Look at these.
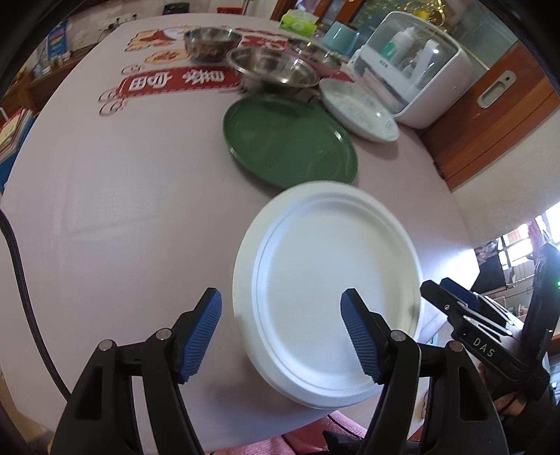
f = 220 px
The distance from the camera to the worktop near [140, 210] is 0.170 meters.
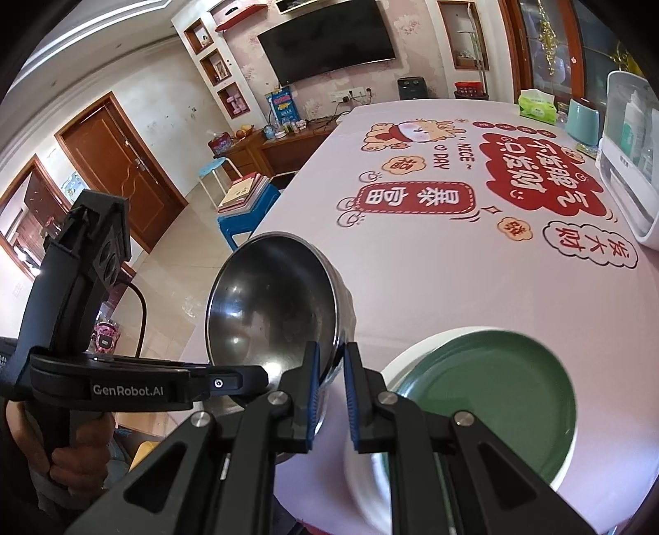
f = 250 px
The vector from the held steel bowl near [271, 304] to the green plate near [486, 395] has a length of 0.190 meters.
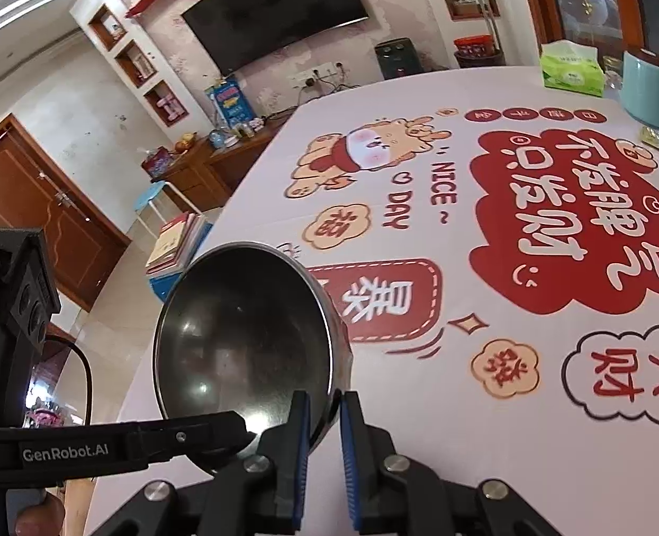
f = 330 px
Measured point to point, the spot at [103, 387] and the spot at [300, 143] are 2.048 meters apart.
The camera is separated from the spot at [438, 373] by 0.235 meters.
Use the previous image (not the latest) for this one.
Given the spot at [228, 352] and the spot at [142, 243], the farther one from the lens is the spot at [142, 243].
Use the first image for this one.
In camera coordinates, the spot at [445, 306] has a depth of 0.139 meters.
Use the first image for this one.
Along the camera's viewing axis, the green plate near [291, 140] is 0.255 meters out.
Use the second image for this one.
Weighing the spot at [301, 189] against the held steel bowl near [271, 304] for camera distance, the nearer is the held steel bowl near [271, 304].
